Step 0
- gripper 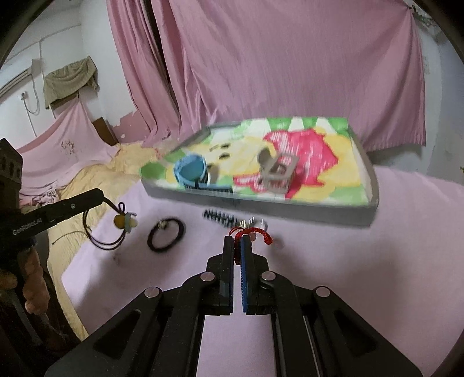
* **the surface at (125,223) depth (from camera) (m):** 0.17
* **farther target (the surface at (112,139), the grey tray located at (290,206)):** surface at (112,139)
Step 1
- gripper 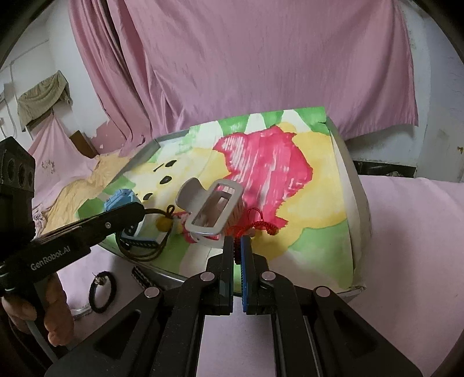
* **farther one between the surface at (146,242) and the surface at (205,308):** surface at (146,242)
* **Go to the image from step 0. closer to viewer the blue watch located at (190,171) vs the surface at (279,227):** surface at (279,227)
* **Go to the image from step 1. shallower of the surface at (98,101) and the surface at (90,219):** surface at (90,219)
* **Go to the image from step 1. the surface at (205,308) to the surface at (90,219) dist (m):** 0.10
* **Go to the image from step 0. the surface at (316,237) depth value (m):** 0.17
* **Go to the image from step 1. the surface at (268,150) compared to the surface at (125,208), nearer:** surface at (125,208)
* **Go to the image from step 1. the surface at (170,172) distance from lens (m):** 0.28
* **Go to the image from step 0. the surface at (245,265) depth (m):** 0.09
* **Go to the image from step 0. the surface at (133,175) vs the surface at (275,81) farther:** surface at (133,175)
